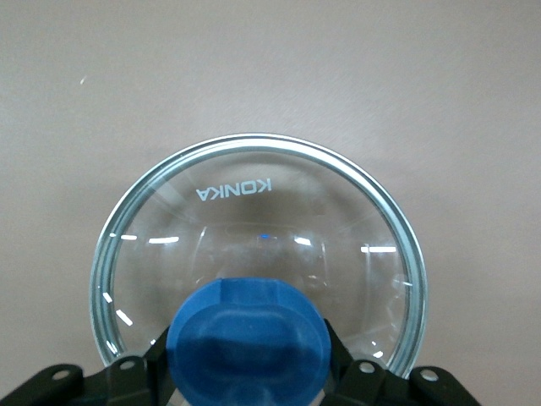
### What is the direct line distance between the spot at pixel (23, 336) and the blue knob at (247, 342)? Round it.
0.20m

### what is distance of the blue knob at (247, 342) to the camera
Round it.
0.12m

### Report the depth value at the spot at pixel (434, 98). Round it.
0.21m

### What's the distance from my viewpoint to the spot at pixel (23, 336)? Round it.
0.23m

